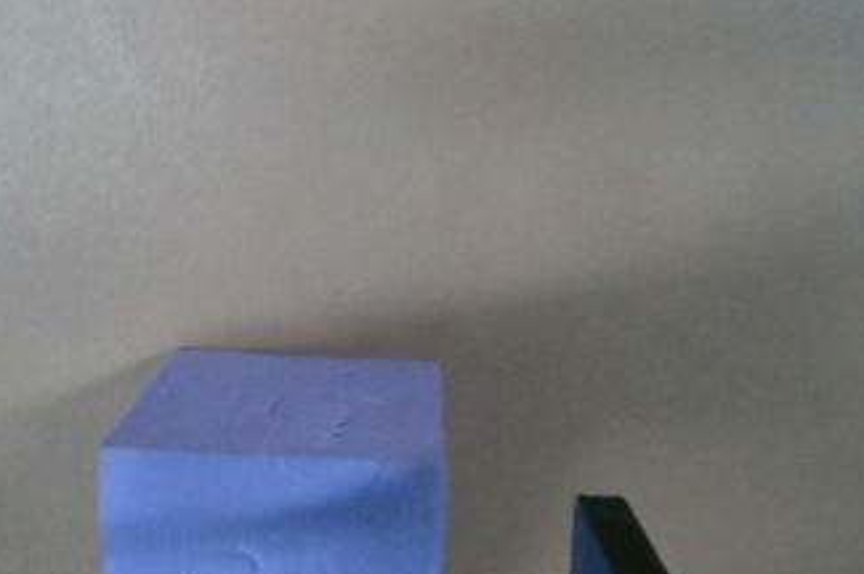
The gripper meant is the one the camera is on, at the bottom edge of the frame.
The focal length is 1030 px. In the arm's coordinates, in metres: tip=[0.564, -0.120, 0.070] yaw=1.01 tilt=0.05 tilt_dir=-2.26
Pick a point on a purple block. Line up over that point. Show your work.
Purple block: pixel (277, 559)
Where the gripper would land: (274, 529)
Offset right in the image ≈ 0.000 m
Offset up in the image ≈ -0.006 m
Image right, in the arm's axes = (cos(yaw), sin(yaw)) = (cos(1.01), sin(1.01)) = (0.532, 0.847)
Image up, in the arm's axes = (-sin(yaw), cos(yaw)) = (-0.847, 0.532)
Move = offset right × image right + offset up × image up = 0.000 × (0.532, 0.847) + (-0.006) × (-0.847, 0.532) = (0.005, -0.003) m
Goal = tip + move = (0.564, -0.120) + (0.005, -0.003) = (0.569, -0.123) m
Distance to move = √(0.005² + (-0.003)²) = 0.006 m
Lined up to begin with (within 0.02 m)? 0.006 < 0.02, so yes
